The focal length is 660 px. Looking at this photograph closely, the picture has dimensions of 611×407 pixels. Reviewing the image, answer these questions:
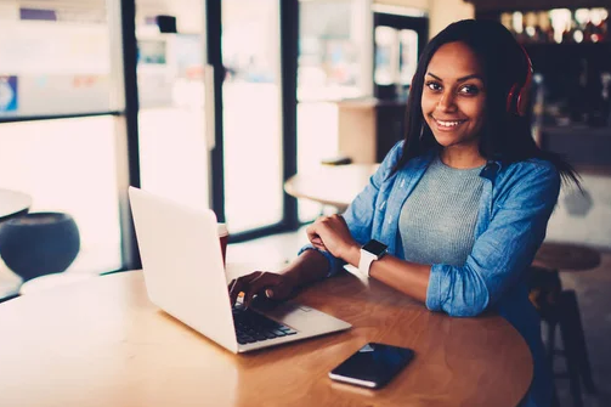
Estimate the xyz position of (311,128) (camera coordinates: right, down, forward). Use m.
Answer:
(0.05, -0.68, 5.92)

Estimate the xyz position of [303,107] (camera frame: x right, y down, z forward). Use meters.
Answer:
(-0.02, -0.84, 5.80)

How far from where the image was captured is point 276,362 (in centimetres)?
106

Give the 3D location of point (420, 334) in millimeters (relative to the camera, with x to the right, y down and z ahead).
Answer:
(207, 236, 1188)

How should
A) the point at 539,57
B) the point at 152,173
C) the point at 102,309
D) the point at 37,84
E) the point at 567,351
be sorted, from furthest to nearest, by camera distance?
the point at 539,57
the point at 152,173
the point at 37,84
the point at 567,351
the point at 102,309

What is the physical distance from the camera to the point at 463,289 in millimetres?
1278

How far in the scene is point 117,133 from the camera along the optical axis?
4.09 metres

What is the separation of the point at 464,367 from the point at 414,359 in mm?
79

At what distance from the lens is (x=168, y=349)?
112 cm

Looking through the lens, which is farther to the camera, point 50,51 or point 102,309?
point 50,51

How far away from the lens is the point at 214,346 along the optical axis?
3.69 feet

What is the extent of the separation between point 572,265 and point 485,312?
169 cm

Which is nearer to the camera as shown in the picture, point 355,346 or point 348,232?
point 355,346

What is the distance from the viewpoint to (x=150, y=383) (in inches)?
39.3

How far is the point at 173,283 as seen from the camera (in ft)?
3.86

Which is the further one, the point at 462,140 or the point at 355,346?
the point at 462,140

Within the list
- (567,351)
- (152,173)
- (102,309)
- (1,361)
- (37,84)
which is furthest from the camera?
(152,173)

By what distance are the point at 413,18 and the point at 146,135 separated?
3520 millimetres

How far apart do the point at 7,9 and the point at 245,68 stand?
1934mm

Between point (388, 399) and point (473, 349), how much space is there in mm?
251

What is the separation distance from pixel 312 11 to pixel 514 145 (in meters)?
4.64

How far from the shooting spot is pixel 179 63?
4557 millimetres

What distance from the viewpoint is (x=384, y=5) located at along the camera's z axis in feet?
20.5
